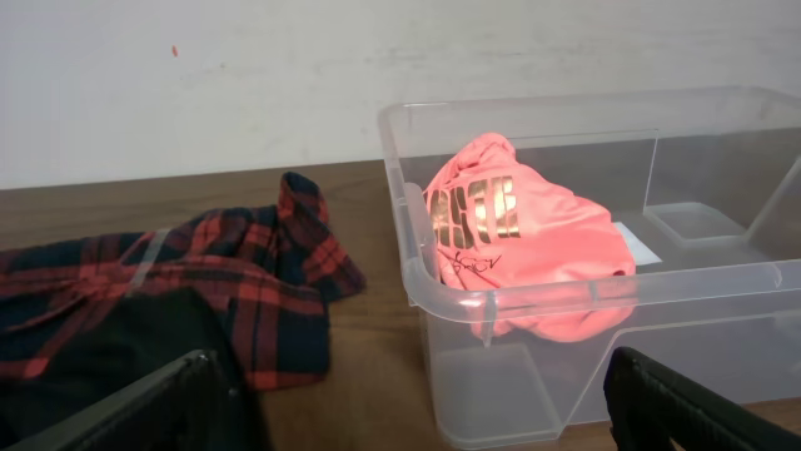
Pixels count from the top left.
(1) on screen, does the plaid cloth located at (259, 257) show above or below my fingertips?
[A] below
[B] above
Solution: [B]
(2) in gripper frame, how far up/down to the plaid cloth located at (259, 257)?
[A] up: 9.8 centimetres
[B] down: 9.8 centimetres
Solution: [B]
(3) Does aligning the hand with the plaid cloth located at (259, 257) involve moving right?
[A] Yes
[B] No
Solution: [B]
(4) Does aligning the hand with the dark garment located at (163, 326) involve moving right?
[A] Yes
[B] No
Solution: [B]
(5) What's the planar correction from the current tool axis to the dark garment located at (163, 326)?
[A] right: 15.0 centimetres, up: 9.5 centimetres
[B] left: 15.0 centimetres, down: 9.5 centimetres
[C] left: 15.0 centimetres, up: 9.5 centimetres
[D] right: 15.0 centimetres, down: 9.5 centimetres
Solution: [B]
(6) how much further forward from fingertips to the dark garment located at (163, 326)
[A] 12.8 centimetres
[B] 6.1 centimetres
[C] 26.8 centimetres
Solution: [A]
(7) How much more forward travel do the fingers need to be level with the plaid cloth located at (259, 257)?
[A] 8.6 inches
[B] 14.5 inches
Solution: [A]
